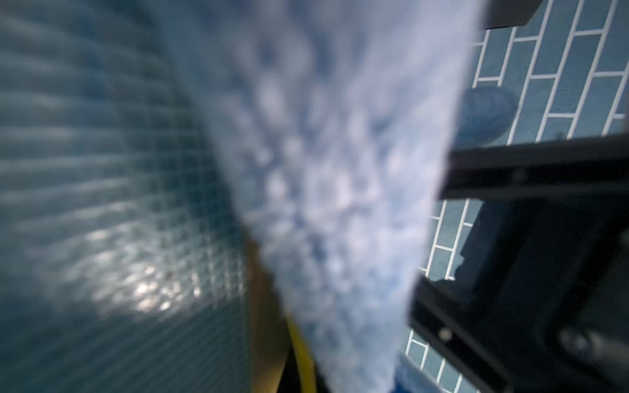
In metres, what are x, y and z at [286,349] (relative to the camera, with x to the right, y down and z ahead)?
(-0.012, 0.074, 0.121)

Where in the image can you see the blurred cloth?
(340, 187)

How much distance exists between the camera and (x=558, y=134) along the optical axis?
399mm

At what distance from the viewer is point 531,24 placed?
1.294ft

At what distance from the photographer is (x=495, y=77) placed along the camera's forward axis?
43.0cm

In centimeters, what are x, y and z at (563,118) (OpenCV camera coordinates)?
(45.6, -14.9, 39.4)

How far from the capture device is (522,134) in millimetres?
421

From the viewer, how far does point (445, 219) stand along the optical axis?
493mm

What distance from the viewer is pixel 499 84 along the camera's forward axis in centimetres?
42.8

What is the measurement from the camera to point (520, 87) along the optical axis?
1.360ft

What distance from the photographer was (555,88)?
394mm
